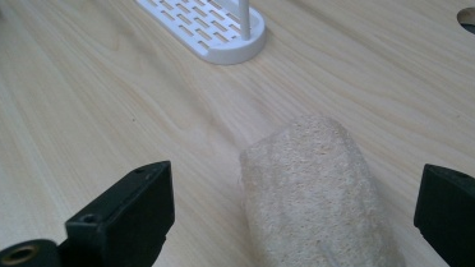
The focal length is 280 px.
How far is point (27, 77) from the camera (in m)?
0.231
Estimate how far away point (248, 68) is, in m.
0.237
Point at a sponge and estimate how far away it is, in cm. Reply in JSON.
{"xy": [331, 259], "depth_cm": 10.1}
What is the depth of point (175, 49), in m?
0.249
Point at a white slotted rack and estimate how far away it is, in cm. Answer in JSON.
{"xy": [202, 22], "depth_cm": 26.6}
